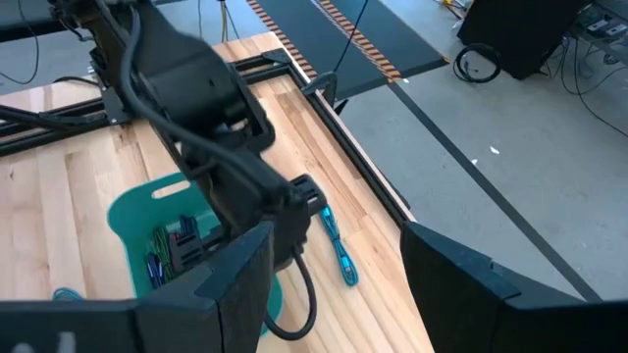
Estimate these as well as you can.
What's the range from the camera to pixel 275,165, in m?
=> It's roughly 0.671m from the lens.
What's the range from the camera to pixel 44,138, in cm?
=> 65.0cm from the camera.
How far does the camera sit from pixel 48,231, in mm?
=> 555mm.
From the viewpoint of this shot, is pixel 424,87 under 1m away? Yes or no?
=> No.
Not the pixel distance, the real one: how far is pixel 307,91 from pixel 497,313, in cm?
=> I'd say 74.4cm.
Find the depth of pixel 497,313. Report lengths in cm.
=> It's about 6.1cm away.
